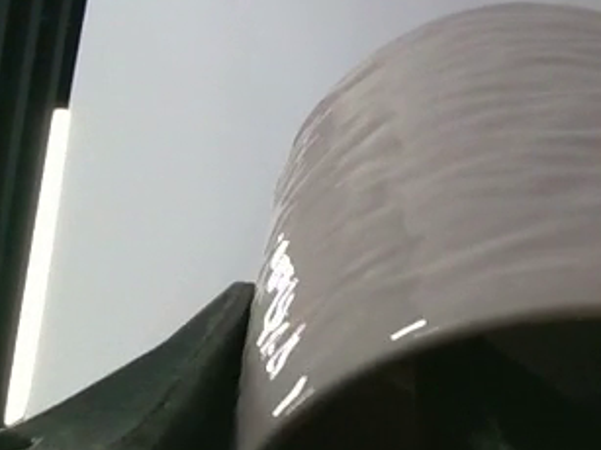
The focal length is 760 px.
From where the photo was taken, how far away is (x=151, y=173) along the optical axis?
90.1 centimetres

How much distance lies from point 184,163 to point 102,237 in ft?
0.46

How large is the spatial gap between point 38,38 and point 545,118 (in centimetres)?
262.2

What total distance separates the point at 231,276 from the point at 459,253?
792 mm

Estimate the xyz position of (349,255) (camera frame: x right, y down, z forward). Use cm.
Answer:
(0.7, 0.4, 11.1)

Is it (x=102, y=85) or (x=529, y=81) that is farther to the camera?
(x=102, y=85)

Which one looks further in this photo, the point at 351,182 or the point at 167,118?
the point at 167,118

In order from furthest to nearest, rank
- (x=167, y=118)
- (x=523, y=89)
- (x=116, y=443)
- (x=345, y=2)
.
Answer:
(x=167, y=118)
(x=345, y=2)
(x=523, y=89)
(x=116, y=443)

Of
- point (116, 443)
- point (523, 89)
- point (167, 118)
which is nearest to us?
point (116, 443)

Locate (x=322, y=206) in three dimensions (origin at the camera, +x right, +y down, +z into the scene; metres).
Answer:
(0.004, -0.003, 0.126)

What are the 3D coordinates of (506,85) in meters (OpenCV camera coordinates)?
(0.035, -0.024, 0.127)

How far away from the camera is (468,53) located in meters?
0.14

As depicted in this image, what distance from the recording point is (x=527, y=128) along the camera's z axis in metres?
0.12

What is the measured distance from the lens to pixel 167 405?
8.9 cm

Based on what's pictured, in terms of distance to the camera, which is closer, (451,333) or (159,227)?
(451,333)

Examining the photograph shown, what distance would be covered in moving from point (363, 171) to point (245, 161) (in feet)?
2.44

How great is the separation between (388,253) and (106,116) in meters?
0.85

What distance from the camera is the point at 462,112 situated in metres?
0.12

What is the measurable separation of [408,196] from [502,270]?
2.3 centimetres

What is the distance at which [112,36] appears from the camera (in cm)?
89.7

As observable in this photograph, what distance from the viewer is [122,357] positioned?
94.1cm

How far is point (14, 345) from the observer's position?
9.084ft

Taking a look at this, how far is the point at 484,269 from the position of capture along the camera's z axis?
3.80 inches
